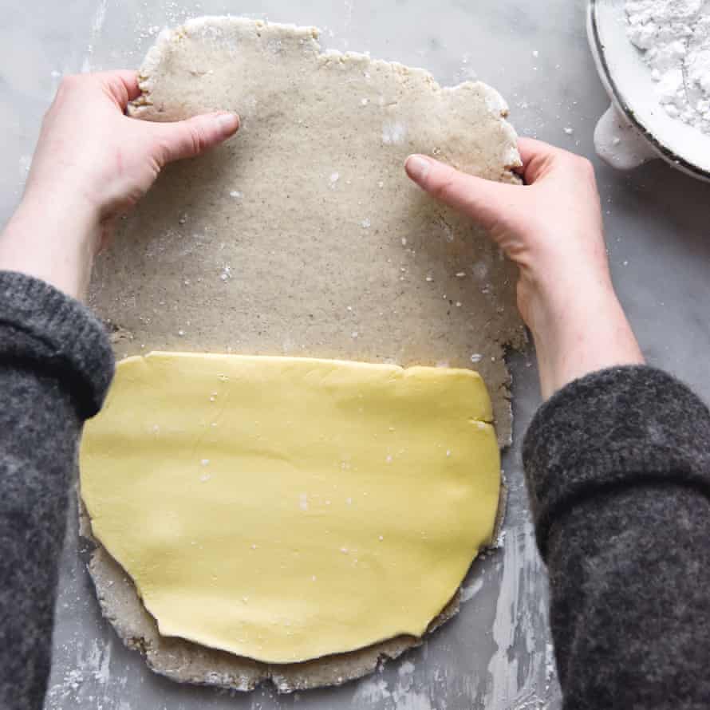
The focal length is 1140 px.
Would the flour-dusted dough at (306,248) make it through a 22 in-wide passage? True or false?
true
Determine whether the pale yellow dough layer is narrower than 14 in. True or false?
true
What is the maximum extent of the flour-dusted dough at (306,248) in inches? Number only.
15.7
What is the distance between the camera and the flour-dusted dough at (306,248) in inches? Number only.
28.0
